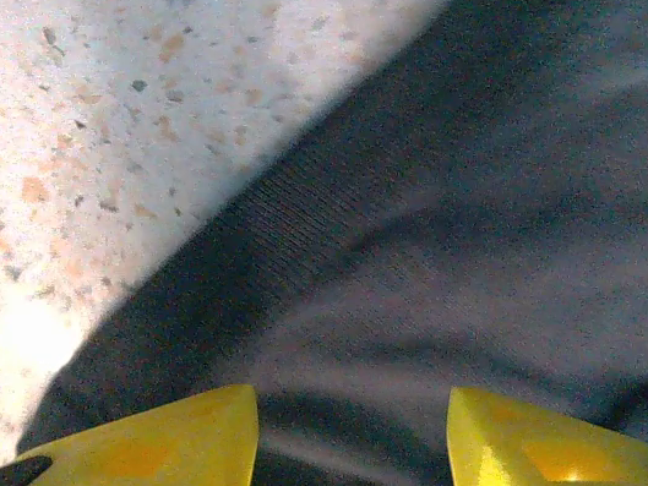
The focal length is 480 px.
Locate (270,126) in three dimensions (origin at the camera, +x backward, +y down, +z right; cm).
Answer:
(-9.4, -2.3, -1.1)

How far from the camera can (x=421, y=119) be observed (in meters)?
0.10

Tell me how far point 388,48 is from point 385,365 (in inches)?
2.89

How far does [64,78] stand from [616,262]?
0.423ft

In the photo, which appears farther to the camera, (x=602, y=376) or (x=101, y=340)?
(x=602, y=376)

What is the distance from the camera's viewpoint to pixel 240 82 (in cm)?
9.0

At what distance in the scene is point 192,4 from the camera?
3.27 inches

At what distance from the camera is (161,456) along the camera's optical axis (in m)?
0.07

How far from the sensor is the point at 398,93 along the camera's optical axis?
3.76 inches

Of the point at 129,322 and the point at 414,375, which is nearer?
the point at 129,322

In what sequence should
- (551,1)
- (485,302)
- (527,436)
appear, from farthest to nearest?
(485,302) → (551,1) → (527,436)

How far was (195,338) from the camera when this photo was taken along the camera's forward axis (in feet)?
0.34

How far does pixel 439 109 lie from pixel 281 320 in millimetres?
56

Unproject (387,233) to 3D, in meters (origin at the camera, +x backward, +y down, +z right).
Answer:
(-0.105, -0.002, 0.014)

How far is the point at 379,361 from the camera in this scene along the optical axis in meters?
0.12

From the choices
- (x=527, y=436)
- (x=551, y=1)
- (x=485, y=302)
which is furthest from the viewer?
(x=485, y=302)

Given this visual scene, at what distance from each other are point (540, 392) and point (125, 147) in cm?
12.3

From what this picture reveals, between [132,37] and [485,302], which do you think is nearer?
[132,37]

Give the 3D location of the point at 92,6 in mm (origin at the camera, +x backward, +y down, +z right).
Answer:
(-80, -39, -38)

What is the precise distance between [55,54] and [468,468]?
9.8cm

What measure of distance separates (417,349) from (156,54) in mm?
87

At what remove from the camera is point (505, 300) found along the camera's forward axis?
117 mm

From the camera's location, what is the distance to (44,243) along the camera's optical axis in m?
0.09
